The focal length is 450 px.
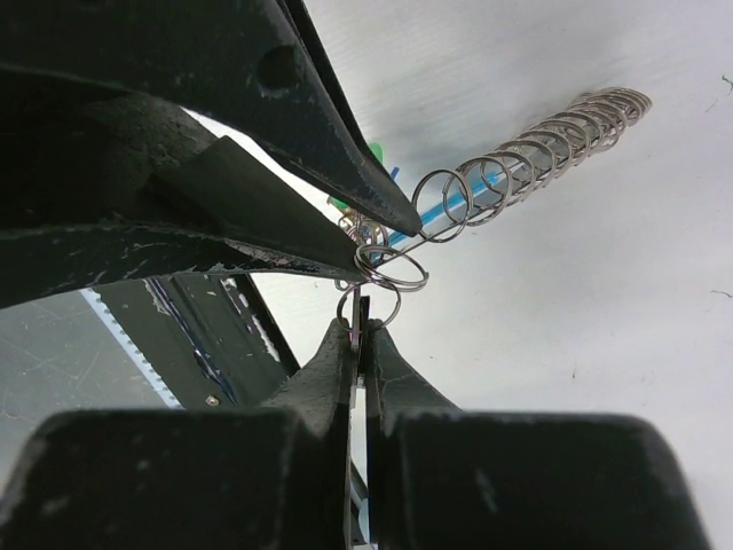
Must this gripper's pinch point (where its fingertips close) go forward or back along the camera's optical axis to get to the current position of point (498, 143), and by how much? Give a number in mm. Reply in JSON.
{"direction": "forward", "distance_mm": 111}

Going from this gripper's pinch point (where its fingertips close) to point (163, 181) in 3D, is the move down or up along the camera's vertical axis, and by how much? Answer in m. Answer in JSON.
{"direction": "up", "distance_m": 0.034}

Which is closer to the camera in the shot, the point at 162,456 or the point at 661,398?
the point at 162,456

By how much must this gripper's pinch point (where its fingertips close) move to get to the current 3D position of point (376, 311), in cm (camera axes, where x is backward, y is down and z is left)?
(-18.0, 0.9, -0.9)

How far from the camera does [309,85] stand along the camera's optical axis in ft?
0.236

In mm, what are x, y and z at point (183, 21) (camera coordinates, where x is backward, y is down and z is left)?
(-48, -28, 20)

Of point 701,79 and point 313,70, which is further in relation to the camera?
point 701,79

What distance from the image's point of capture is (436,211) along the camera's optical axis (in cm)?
28.2

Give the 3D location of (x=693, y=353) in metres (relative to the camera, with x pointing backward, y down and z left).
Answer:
(-0.317, 0.055, -0.235)

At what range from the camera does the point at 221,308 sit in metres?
0.343

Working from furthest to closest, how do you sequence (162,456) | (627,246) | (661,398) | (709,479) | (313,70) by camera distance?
(709,479) > (661,398) > (627,246) > (313,70) > (162,456)

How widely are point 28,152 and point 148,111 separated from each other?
0.036m

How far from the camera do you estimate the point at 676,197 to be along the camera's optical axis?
264 mm

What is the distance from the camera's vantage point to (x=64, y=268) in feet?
0.234

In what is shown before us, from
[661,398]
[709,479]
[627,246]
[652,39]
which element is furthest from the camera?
[709,479]

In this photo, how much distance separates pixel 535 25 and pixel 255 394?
33.3 cm

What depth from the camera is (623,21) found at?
0.223 m

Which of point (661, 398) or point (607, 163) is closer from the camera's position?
point (607, 163)

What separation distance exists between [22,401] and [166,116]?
0.453m

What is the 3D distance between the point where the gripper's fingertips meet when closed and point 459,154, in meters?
0.158

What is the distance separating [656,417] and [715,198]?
183 millimetres

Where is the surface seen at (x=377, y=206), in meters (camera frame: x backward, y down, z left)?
(-0.112, -0.017, -0.003)

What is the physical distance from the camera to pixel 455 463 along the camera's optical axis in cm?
3.1

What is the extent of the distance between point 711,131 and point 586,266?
0.326ft

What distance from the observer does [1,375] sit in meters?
0.406

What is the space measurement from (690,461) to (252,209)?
435mm

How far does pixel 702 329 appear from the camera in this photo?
30.7 centimetres
